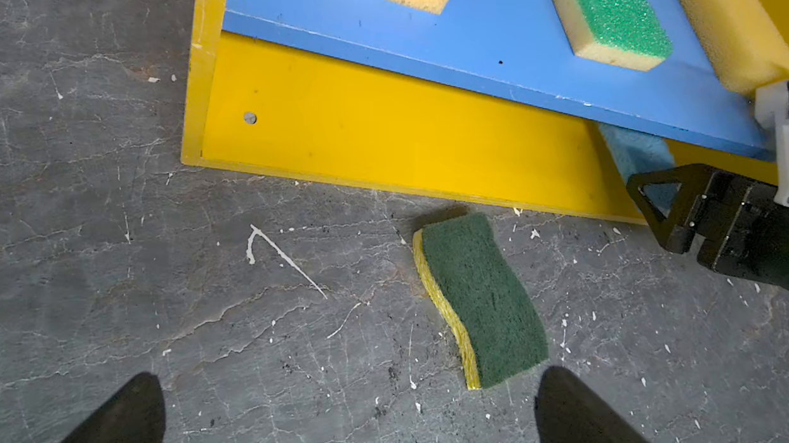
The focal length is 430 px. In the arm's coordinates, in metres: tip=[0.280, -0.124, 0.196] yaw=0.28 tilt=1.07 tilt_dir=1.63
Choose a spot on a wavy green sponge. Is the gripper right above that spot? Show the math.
Wavy green sponge: pixel (482, 301)
Spot straight below the gripper: (232, 429)
Gap right in the image ~ 0.165 m
Gap up in the image ~ 0.077 m
Image right, in the arm's axes = (cos(yaw), sin(yaw)) = (cos(0.28), sin(0.28)) = (0.961, 0.276)
Image up, in the arm's axes = (-sin(yaw), cos(yaw)) = (-0.276, 0.961)
Move = gap right * image right + gap up * image up = 0.165 * (0.961, 0.276) + 0.077 * (-0.276, 0.961) = (0.137, 0.120) m
Target = tip + move = (0.280, -0.124) + (0.137, 0.120) = (0.417, -0.004) m
Length of the move = sqrt(0.137**2 + 0.120**2) = 0.182 m
Lined up (within 0.02 m)? 0.182 >= 0.02, so no
